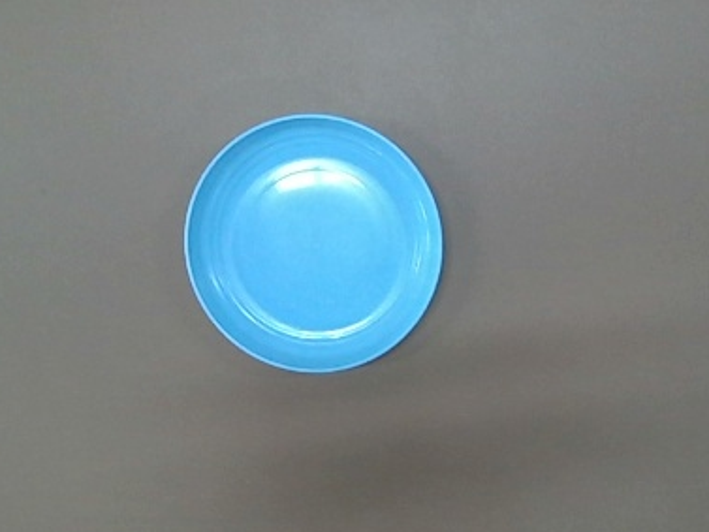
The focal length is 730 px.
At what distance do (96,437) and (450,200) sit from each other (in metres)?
0.353

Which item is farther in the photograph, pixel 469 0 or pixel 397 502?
pixel 397 502

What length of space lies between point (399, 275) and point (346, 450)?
15.3 centimetres

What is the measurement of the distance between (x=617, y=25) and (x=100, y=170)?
0.415m

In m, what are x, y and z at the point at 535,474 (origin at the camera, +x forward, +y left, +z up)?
(0.585, -0.148, -0.171)

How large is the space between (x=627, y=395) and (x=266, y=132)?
1.156 feet

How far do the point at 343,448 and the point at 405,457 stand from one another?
52mm

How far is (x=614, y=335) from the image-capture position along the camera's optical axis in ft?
1.865

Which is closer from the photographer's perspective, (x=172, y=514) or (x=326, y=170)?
(x=326, y=170)

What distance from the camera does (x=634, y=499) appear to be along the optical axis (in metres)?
0.580

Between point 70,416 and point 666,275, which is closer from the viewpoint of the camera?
point 666,275

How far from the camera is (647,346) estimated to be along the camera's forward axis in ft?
1.860

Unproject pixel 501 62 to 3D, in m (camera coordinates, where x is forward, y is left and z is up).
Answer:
(0.556, -0.112, 0.154)

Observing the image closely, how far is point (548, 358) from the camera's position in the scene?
575 millimetres

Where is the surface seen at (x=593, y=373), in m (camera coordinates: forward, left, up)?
(0.573, -0.192, -0.086)

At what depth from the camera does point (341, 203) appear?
0.571 meters

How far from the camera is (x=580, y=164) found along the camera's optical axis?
558mm

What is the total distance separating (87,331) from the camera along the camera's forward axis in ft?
1.987

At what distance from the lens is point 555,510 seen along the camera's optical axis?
1.924 feet

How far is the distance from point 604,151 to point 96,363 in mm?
442

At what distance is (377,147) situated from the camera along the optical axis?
0.556m
